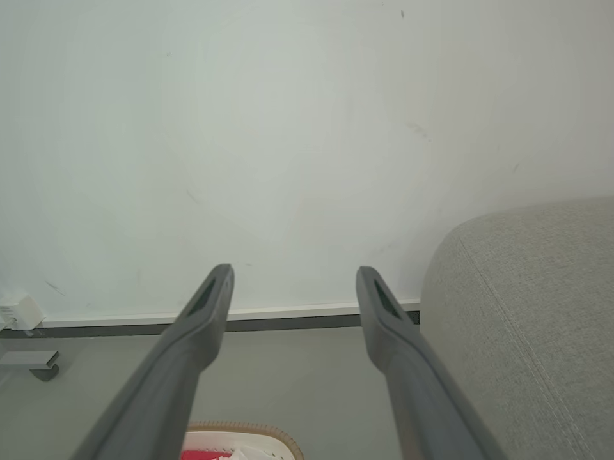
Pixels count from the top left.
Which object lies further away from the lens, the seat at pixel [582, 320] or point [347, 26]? Point [347, 26] is deeper.
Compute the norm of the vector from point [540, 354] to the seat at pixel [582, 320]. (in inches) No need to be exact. approx 2 in
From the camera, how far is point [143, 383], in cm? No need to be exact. The camera is 6 cm from point [143, 383].
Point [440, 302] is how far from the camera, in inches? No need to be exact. Depth: 16 in.
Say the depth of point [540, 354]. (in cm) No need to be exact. 24 cm from the camera.
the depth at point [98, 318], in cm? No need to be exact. 81 cm.
